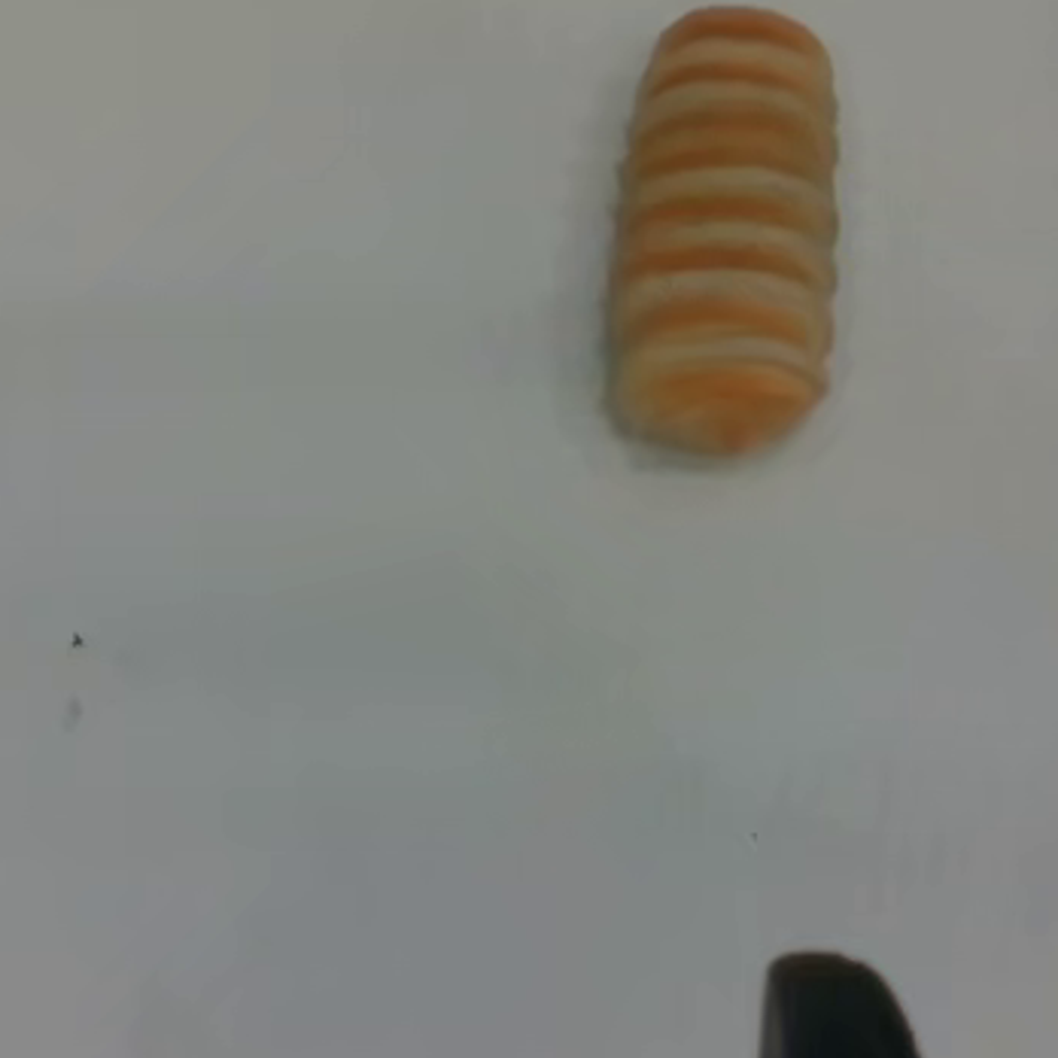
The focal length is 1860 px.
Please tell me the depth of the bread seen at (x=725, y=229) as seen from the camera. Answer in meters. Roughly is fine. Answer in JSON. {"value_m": 0.53}
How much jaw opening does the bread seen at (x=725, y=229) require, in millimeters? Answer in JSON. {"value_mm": 65}
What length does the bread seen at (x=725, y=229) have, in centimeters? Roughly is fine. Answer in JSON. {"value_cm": 14}
